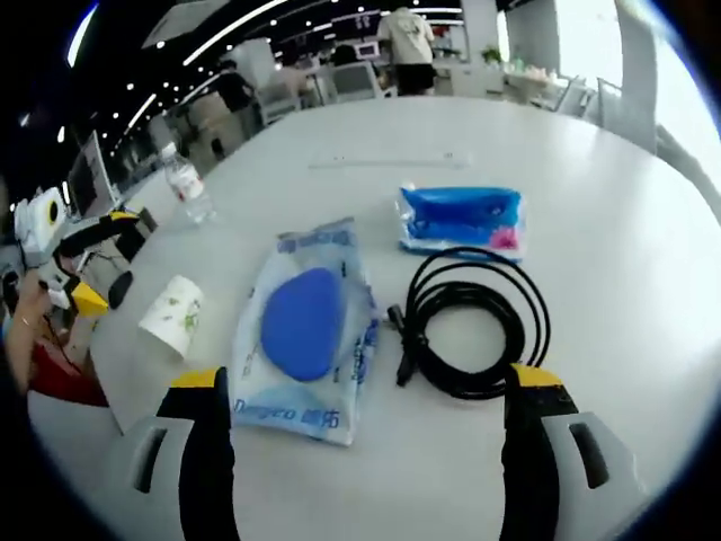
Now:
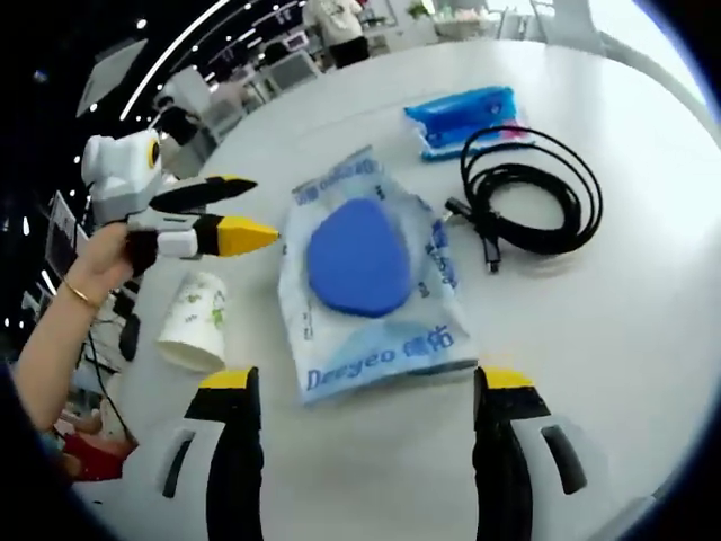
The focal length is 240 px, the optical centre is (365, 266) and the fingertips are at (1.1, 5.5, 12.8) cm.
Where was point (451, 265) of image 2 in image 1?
[366, 365]
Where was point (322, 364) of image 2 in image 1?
[247, 398]
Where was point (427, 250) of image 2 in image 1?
[355, 342]
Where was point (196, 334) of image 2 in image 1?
[168, 332]
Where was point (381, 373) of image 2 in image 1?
[280, 424]
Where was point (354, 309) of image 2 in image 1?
[282, 368]
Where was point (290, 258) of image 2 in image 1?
[253, 302]
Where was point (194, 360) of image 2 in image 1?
[162, 350]
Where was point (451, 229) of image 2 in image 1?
[384, 331]
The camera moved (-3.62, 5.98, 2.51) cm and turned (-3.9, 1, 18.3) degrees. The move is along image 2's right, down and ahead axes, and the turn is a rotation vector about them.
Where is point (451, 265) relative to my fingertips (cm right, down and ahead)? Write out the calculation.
Match in image 1: (366, 365)
Lens distortion: too large to triangulate
Depth ≈ 14.6 cm
Right of the camera ≈ 5.5 cm
Down from the camera ≈ -0.1 cm
From the fingertips = (right, down, depth) − fingertips = (5.5, -0.1, 14.6) − (1.1, 5.5, 12.8) = (4.4, -5.6, 1.8) cm
Between the fingers? no
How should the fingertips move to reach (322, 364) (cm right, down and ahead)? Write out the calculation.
Match in image 1: (247, 398)
Lens distortion: too large to triangulate
Depth ≈ 13.5 cm
Right of the camera ≈ -2.6 cm
Down from the camera ≈ 6.0 cm
From the fingertips = (right, down, depth) − fingertips = (-2.6, 6.0, 13.5) − (1.1, 5.5, 12.8) = (-3.7, 0.5, 0.7) cm
Between the fingers? maybe
